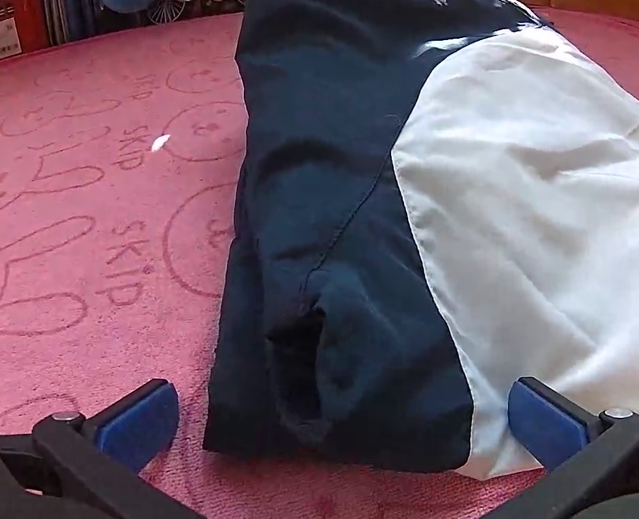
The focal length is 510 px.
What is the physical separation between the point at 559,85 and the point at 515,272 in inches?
5.33

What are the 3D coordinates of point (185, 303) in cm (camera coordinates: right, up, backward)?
(-5.0, -1.6, -18.5)

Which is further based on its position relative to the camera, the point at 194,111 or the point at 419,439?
the point at 194,111

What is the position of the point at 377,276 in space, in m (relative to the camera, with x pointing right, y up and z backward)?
(0.014, -0.004, -0.124)

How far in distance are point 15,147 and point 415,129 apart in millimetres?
269

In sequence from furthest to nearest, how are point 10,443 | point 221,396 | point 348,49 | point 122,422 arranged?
point 348,49
point 221,396
point 122,422
point 10,443

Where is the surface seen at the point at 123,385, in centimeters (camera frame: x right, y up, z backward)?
(-6.5, -4.1, -15.6)

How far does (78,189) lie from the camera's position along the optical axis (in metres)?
0.247

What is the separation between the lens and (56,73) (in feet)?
1.309

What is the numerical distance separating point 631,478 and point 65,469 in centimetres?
9.8

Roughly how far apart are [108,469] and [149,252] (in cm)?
14.4

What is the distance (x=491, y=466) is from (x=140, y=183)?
8.23 inches

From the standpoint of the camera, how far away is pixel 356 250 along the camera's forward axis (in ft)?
0.419

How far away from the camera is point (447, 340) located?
12.3 centimetres

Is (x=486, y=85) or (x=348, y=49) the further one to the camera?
(x=348, y=49)

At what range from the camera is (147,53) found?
0.415m

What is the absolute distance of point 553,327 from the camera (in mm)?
130

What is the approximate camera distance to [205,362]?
164mm

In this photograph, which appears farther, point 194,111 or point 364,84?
point 194,111

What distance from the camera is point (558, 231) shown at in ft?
0.480

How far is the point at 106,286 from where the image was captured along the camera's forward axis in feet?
0.629

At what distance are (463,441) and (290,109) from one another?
12.9 cm

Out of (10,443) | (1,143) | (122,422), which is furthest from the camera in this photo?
(1,143)
